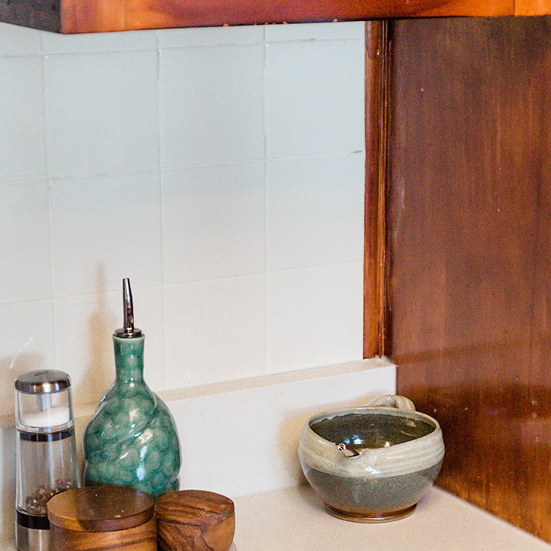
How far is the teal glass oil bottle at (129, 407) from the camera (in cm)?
142.2
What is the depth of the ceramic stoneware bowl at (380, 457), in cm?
152.3
